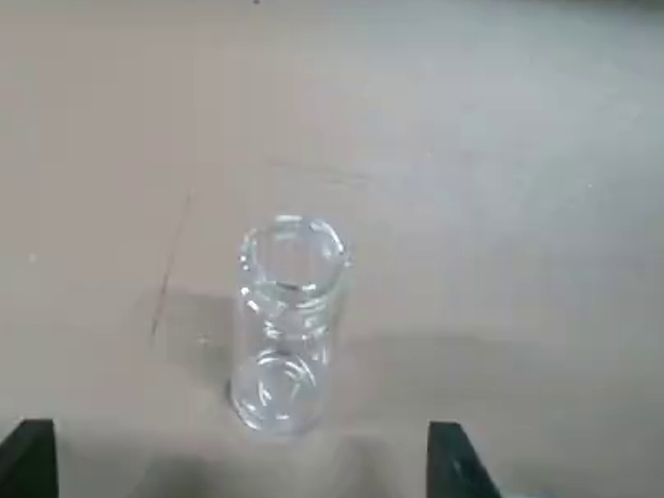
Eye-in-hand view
- Find the left/right offset of the vial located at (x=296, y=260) relative to the tips of the gripper. Measure in cm. Answer in JSON. Count left as positive.
- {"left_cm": -1.3}
- how far is the vial in front of gripper along the direction its pointing
Measure in cm. Answer in JSON.
- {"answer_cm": 2.4}
- My camera shows the vial; should I move up or down in this frame to point straight at it? Answer in JSON.
- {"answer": "up"}
